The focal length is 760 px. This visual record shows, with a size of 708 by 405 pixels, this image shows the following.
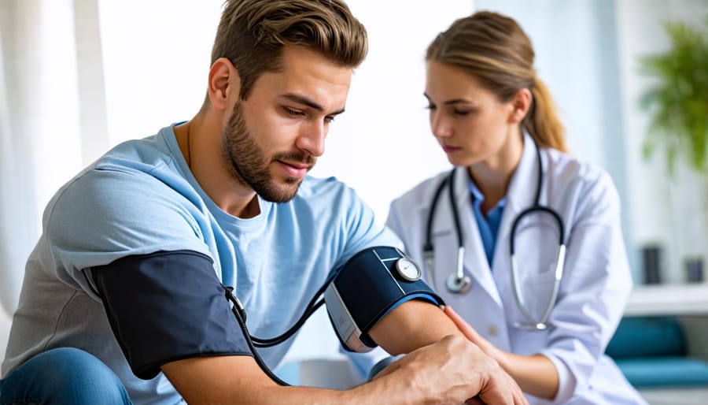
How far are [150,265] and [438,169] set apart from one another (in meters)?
1.65

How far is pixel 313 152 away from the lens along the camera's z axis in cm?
118

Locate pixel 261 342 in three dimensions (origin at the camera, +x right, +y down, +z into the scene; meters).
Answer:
(-0.15, 0.23, 1.24)

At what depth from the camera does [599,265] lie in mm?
1658

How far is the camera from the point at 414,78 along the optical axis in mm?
2471

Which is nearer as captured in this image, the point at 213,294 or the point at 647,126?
the point at 213,294

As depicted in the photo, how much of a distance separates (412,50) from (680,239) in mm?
1488

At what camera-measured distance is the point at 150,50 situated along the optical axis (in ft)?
6.54

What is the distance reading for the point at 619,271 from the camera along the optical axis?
1665mm

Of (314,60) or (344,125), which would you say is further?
(344,125)

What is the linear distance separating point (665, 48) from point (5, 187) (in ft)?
8.47

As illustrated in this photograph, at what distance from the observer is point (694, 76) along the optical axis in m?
3.06

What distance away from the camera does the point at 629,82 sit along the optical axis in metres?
3.14

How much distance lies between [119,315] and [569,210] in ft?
3.63

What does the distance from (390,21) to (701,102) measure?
1402mm

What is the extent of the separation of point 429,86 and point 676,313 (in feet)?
4.74

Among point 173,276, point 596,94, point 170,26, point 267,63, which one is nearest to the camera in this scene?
point 173,276

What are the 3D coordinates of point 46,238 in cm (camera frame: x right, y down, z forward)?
(-43, 5, 105)

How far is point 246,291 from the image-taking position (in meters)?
1.24

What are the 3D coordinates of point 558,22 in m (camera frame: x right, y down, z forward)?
(0.84, -0.73, 3.11)

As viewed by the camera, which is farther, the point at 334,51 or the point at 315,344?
the point at 315,344

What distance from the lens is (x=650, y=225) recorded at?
3.15m

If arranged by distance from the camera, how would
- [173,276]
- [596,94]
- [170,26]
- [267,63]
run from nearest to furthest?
[173,276], [267,63], [170,26], [596,94]
